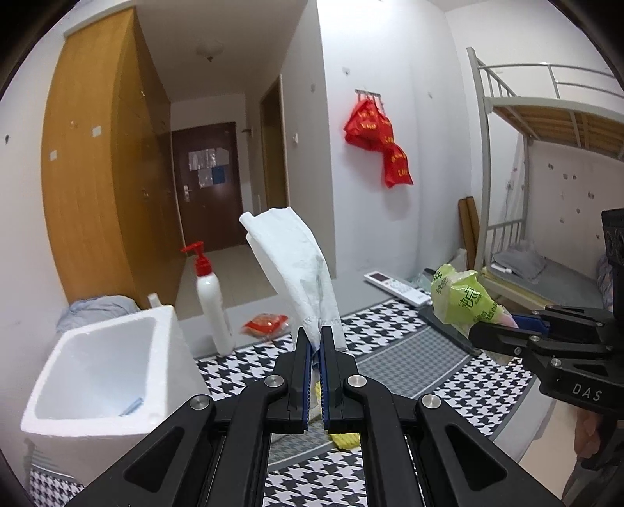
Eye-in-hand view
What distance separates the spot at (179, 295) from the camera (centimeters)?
Close to 227 centimeters.
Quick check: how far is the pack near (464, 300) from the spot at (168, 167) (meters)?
I get 3.67 meters.
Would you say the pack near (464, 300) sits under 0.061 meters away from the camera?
Nope
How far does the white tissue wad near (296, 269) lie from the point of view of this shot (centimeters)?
13 centimeters or so.
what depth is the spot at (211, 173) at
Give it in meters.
Looks like 3.28 meters.
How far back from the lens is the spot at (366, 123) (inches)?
Depth: 47 inches.
